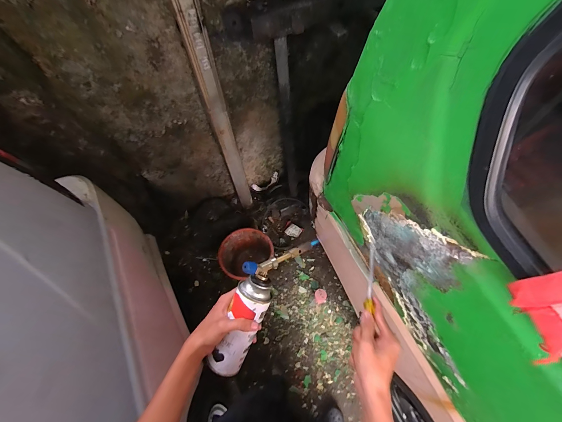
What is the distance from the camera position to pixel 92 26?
0.70 meters

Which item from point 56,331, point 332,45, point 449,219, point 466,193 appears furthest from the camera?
point 332,45

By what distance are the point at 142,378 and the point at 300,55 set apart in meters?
1.23

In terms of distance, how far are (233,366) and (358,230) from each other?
0.38 meters

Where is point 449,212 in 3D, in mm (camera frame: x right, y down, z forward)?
(222, 2, 343)

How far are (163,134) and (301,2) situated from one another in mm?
688

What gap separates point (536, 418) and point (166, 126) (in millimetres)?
1230

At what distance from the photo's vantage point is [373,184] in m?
0.46

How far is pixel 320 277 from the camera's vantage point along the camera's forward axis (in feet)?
4.71

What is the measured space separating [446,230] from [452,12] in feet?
0.81

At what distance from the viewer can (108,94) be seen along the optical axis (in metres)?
0.85

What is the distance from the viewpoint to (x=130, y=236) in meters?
0.87

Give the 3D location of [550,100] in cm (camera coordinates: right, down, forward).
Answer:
(77.2, -31.6, 74.7)

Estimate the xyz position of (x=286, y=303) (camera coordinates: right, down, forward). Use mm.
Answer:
(32, 488, 1383)

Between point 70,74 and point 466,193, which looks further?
point 70,74

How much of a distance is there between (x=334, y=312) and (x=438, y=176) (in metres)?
1.17

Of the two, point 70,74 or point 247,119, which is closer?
point 70,74

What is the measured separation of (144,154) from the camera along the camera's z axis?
1101 millimetres

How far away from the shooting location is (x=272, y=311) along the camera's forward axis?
1373 mm

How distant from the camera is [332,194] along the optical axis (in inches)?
26.71

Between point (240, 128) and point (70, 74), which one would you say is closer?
point (70, 74)

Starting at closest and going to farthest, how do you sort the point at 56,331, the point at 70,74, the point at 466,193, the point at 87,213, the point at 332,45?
1. the point at 466,193
2. the point at 56,331
3. the point at 87,213
4. the point at 70,74
5. the point at 332,45

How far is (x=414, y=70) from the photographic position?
31.1 centimetres
